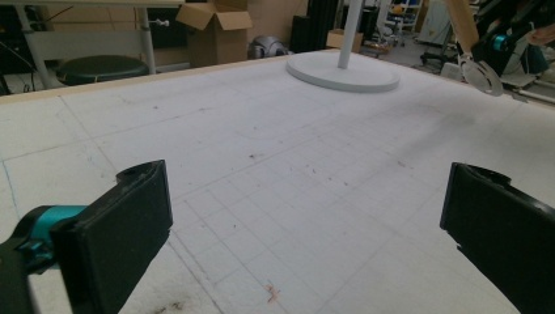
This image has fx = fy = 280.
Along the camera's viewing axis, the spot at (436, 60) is 327 cm out.
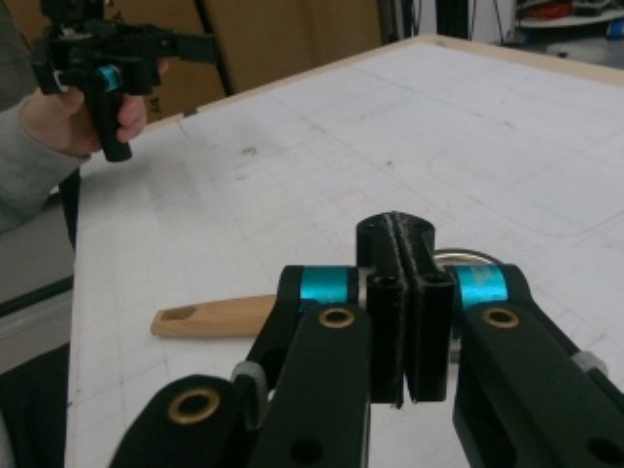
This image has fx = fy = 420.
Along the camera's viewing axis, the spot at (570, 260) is 22 cm out.
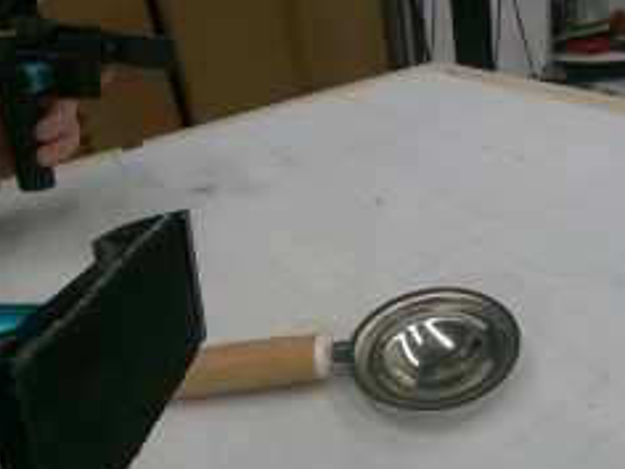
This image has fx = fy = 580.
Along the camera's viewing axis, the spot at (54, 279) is 40 cm out.
